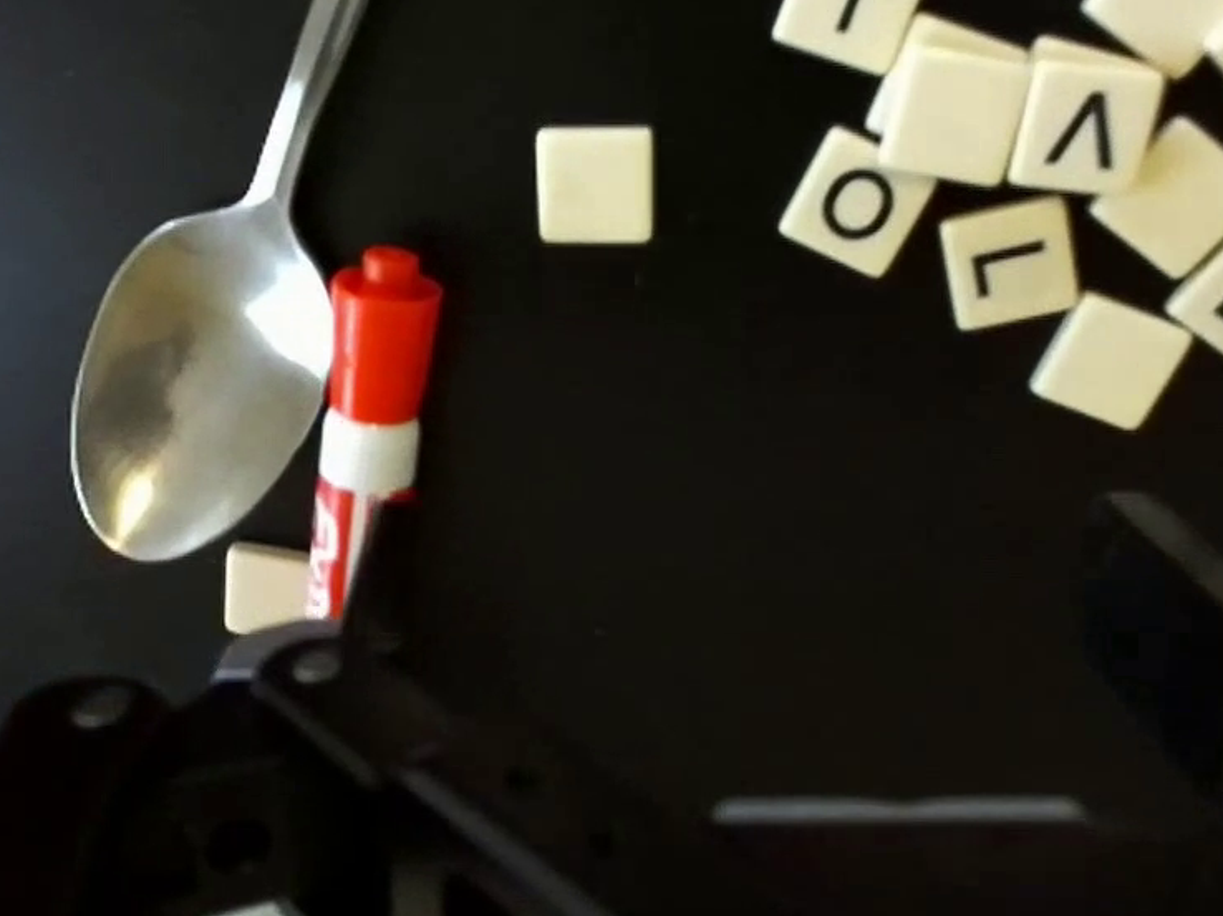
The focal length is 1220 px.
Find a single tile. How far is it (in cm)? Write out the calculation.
Position in the image: (595, 183)
Edges: (594, 128), (594, 244)
Size in the image = 244 - 128 = 116 px
Real size ≈ 1.9 cm
Depth = focal length × real size / size in the image = 1220 × 1.9 / 116 = 20.0 cm
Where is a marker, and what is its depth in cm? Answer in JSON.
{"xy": [375, 366], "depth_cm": 20.1}
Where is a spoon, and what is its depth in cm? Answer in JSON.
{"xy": [189, 383], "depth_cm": 21.3}
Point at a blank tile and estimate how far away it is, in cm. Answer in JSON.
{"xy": [264, 587], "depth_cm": 23.5}
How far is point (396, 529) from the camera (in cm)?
14.6
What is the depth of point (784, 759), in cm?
23.6
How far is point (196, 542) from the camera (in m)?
0.22
